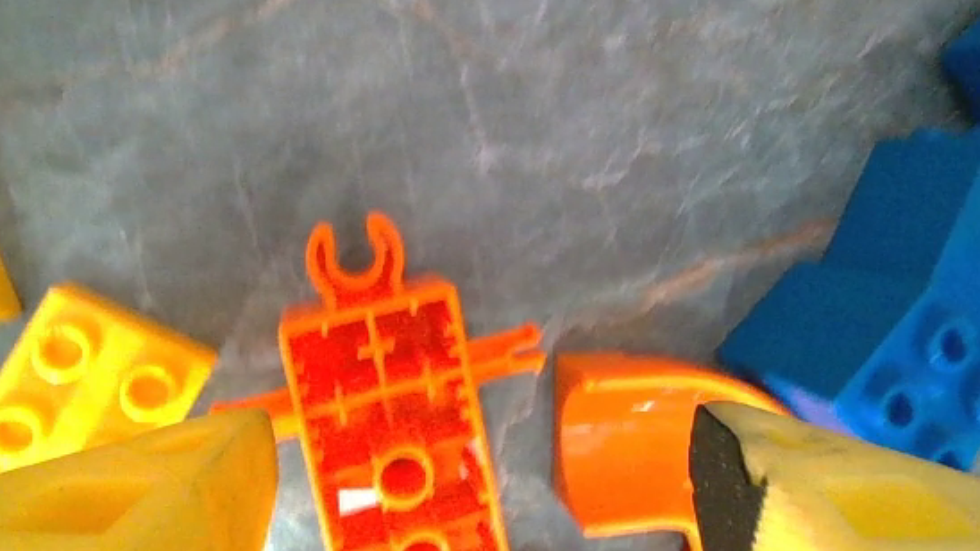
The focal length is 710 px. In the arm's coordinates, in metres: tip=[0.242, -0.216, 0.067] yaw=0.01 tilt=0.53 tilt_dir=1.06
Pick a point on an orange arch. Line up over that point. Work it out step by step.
Orange arch: pixel (619, 457)
Where the gripper would land: (426, 377)
Gap right in the picture ~ 0.043 m
Gap up in the picture ~ -0.023 m
Picture right, in the arm's axes = (cos(yaw), sin(yaw)) = (cos(0.01), sin(0.01)) = (1.000, 0.010)
Picture up, in the arm's axes = (-sin(yaw), cos(yaw)) = (-0.010, 1.000)
Move = gap right * picture right + gap up * picture up = 0.043 * (1.000, 0.010) + (-0.023) * (-0.010, 1.000) = (0.043, -0.023) m
Target = tip + move = (0.242, -0.216) + (0.043, -0.023) = (0.285, -0.239) m
Length of the move = sqrt(0.043**2 + (-0.023)**2) = 0.049 m
Lined up before the move (within 0.02 m)? 0.049 >= 0.02, so no
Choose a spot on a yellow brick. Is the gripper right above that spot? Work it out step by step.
Yellow brick: pixel (74, 376)
Where the gripper would land: (426, 377)
Gap right in the picture ~ -0.060 m
Gap up in the picture ~ 0.003 m
Picture right, in the arm's axes = (cos(yaw), sin(yaw)) = (cos(0.01), sin(0.01)) = (1.000, 0.010)
Picture up, in the arm's axes = (-sin(yaw), cos(yaw)) = (-0.010, 1.000)
Move = gap right * picture right + gap up * picture up = -0.060 * (1.000, 0.010) + 0.003 * (-0.010, 1.000) = (-0.060, 0.002) m
Target = tip + move = (0.242, -0.216) + (-0.060, 0.002) = (0.182, -0.214) m
Length of the move = sqrt((-0.060)**2 + 0.002**2) = 0.060 m
Lined up (within 0.02 m)? 0.060 >= 0.02, so no
